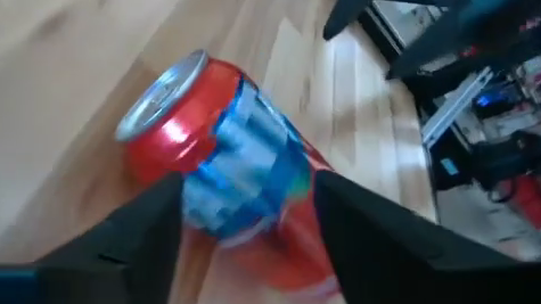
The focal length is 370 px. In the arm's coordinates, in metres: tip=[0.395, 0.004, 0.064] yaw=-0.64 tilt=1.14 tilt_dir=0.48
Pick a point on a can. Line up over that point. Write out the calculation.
Can: at (234, 180)
Going straight down, the gripper lands at: (120, 244)
Gap right in the picture ~ 0.014 m
Gap up in the picture ~ 0.014 m
Picture right, in the arm's axes = (cos(yaw), sin(yaw)) = (cos(-0.64), sin(-0.64)) = (0.802, -0.597)
Picture up, in the arm's axes = (-sin(yaw), cos(yaw)) = (0.597, 0.802)
Move = gap right * picture right + gap up * picture up = 0.014 * (0.802, -0.597) + 0.014 * (0.597, 0.802) = (0.020, 0.003) m
Target = tip + move = (0.395, 0.004) + (0.020, 0.003) = (0.415, 0.007) m
Length of the move = sqrt(0.020**2 + 0.003**2) = 0.02022 m
Already lined up (within 0.02 m)? 0.02022 >= 0.02, so no
